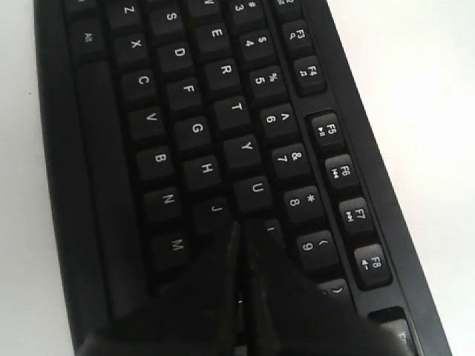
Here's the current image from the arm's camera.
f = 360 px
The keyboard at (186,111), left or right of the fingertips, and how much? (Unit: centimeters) 2.3 cm to the left
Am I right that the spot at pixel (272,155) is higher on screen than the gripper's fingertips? yes
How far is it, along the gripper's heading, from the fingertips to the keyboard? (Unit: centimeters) 6.1 cm
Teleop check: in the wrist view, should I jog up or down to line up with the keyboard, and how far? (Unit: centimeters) 3.8 cm up
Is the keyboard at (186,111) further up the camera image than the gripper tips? yes
